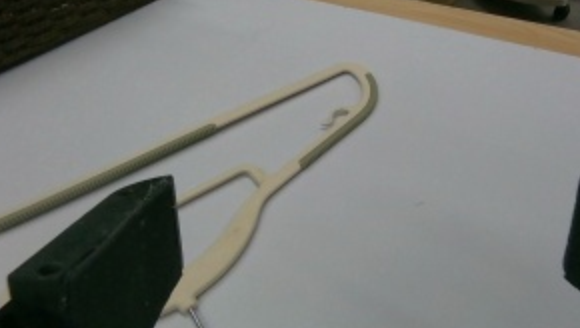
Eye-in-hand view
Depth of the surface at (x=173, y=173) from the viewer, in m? Looks like 0.299 m.
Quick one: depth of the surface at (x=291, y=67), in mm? 383 mm.
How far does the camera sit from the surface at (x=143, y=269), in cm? 8.2 cm, roughly.
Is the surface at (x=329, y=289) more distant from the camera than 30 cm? No.
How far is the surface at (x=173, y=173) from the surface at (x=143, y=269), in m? Best guess: 0.223 m.
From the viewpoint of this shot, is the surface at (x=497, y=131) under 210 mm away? No.
